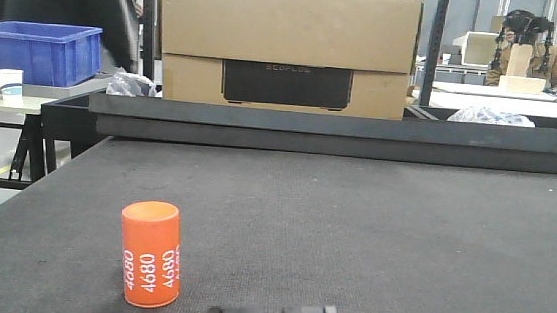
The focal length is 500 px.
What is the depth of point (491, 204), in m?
0.74
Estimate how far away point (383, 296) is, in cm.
46.5
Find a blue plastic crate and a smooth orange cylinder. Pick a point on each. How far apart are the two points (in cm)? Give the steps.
Blue plastic crate: pixel (57, 55), depth ≈ 145.1 cm
Smooth orange cylinder: pixel (150, 221), depth ≈ 38.9 cm
Gap across the image ≈ 66.7 cm
Depth gap = 145.1 − 38.9 = 106.2 cm
Straight-line distance = √(gap across the image² + depth gap²) = √(66.7² + 106.2²) = 125.4 cm
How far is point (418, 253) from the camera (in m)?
0.56
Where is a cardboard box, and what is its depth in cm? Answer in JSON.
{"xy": [246, 45], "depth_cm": 89.3}
